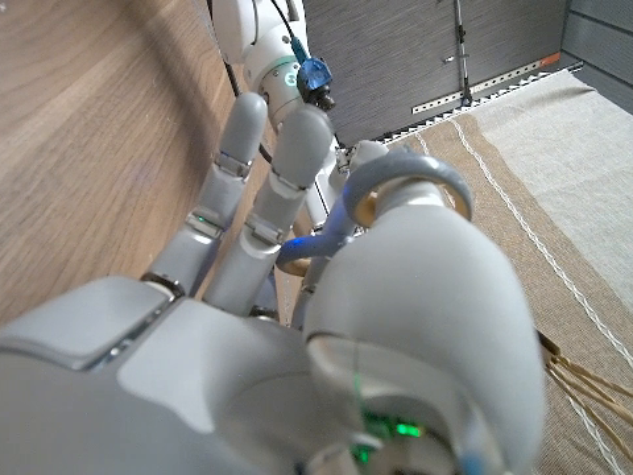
<question>please estimate depth for the surface at (482,173)
Tell me briefly.</question>
<answer>The distance between the lens and the surface at (482,173) is 31.8 inches.</answer>
<question>please estimate depth for the surface at (12,151)
Tell me briefly.</question>
<answer>The distance between the lens and the surface at (12,151) is 6.1 inches.</answer>
<question>please estimate depth for the surface at (563,25)
Tell me briefly.</question>
<answer>The distance between the lens and the surface at (563,25) is 70.2 inches.</answer>
<question>please estimate depth for the surface at (550,417)
Tell me briefly.</question>
<answer>The distance between the lens and the surface at (550,417) is 18.5 inches.</answer>
